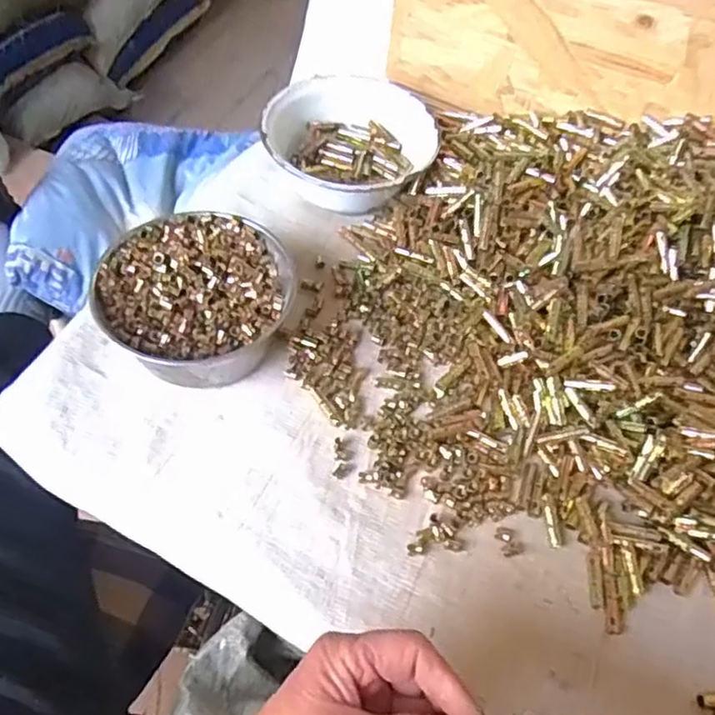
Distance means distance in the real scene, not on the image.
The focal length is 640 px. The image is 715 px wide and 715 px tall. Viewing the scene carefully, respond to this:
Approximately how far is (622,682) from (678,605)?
0.073 metres

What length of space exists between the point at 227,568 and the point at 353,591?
9.0 cm

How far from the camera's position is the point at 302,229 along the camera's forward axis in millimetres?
660

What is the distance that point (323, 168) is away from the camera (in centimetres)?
70.0

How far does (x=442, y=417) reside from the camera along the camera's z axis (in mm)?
527

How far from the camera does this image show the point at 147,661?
1.910ft

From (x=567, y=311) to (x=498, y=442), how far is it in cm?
14.1

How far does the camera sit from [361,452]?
1.678 ft

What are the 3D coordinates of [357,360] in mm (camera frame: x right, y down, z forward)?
(0, 3, 565)

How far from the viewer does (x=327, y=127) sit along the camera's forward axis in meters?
0.704

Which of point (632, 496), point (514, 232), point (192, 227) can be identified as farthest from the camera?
point (514, 232)

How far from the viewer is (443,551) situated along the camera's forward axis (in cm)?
47.0

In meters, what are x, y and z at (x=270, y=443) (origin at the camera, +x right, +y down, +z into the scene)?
(-0.070, 0.069, 0.514)

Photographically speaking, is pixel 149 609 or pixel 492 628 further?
pixel 149 609

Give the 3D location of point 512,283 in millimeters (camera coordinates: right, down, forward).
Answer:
(145, -69, 603)

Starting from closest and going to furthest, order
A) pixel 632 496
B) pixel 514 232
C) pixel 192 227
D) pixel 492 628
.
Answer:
pixel 492 628 → pixel 632 496 → pixel 192 227 → pixel 514 232

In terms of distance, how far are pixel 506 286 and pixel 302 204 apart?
0.235 m

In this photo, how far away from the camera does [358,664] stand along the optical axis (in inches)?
12.52

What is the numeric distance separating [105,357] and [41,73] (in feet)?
4.035

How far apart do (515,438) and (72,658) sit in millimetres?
397

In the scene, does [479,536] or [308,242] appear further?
[308,242]

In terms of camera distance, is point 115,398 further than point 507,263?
No

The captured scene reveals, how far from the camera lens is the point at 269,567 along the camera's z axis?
45.4cm
